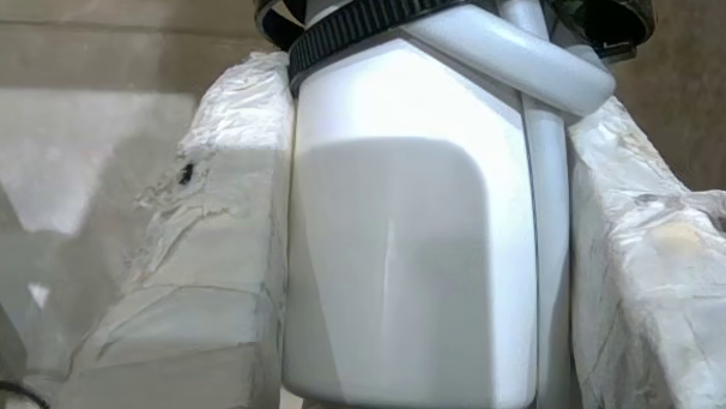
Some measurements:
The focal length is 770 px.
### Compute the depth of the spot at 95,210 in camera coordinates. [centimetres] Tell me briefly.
In this image, the depth of the spot at 95,210 is roughly 70.9 cm.

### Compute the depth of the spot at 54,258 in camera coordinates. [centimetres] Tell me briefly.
In this image, the depth of the spot at 54,258 is roughly 70.4 cm.

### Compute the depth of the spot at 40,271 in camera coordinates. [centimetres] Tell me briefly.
In this image, the depth of the spot at 40,271 is roughly 70.3 cm.

